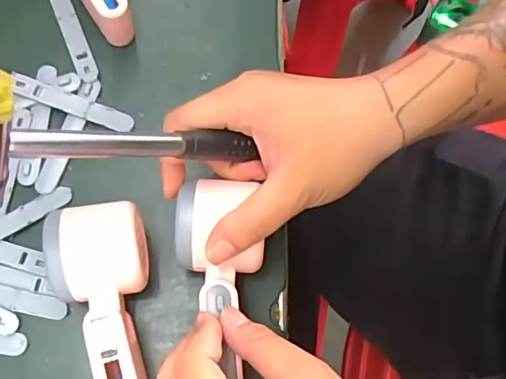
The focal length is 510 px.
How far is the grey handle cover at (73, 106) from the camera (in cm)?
37.0
